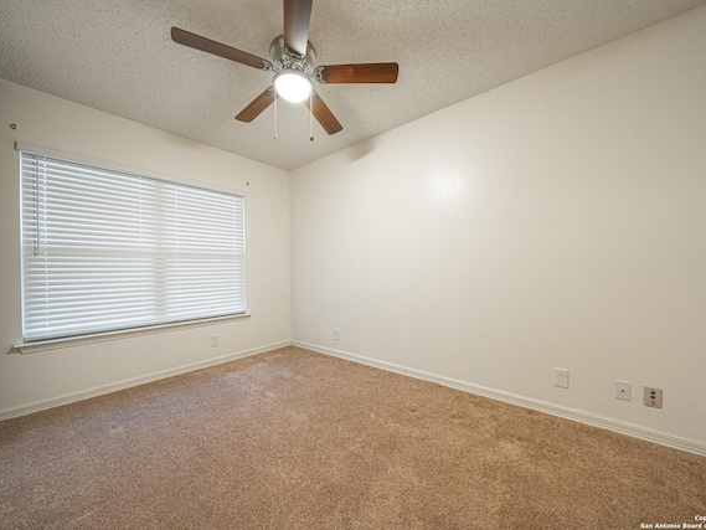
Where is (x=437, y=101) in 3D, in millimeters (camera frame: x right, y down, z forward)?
(719, -1404, 2348)

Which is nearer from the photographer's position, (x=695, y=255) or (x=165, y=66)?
(x=695, y=255)

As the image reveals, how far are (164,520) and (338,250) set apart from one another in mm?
2566

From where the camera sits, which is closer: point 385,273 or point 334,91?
point 334,91

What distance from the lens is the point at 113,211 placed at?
2428 mm

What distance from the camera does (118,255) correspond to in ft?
8.06

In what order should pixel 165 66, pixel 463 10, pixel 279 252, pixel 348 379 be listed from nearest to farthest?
pixel 463 10 < pixel 165 66 < pixel 348 379 < pixel 279 252

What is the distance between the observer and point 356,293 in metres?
3.12

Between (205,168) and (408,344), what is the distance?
2.89 metres

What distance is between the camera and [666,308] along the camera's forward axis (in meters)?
1.61

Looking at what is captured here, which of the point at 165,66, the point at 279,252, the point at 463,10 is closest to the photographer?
the point at 463,10

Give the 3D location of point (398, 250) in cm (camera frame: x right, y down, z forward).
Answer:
(46, -15, 276)

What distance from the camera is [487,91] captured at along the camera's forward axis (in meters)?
2.23

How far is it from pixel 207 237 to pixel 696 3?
403cm

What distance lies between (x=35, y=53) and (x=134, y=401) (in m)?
2.53

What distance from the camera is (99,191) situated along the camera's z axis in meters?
2.36

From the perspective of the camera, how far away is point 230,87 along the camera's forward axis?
6.85 feet

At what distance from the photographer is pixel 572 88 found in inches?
74.1

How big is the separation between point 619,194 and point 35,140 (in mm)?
4159

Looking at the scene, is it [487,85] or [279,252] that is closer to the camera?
[487,85]

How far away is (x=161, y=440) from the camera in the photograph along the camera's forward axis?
1.71 metres

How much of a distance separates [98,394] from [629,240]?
4113 millimetres

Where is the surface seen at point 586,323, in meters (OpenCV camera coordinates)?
(1.55, 0.39, 1.84)
